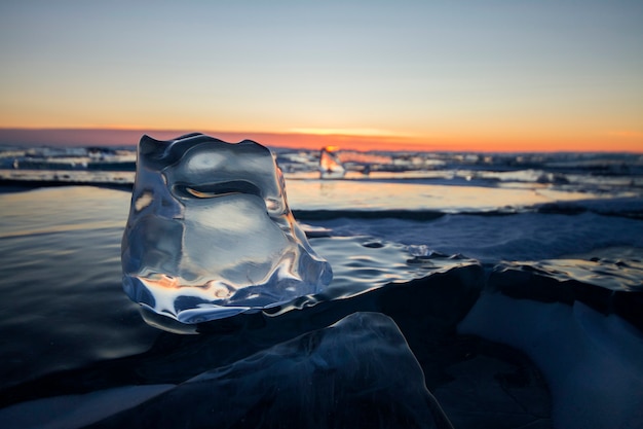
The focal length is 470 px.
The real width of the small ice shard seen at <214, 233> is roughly 23.0 centimeters.
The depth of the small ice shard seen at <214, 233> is 52.8 centimeters.
